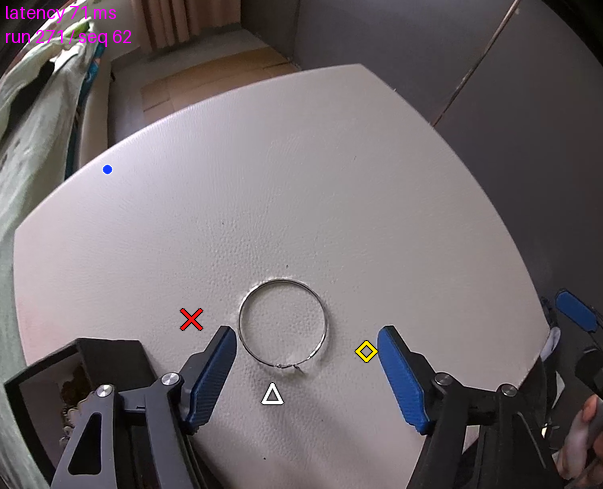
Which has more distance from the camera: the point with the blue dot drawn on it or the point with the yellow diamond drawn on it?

the point with the blue dot drawn on it

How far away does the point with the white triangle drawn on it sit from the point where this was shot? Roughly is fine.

approx. 118 mm

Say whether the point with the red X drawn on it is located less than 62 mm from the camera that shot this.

no

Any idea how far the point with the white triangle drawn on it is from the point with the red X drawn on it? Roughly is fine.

approx. 62 mm

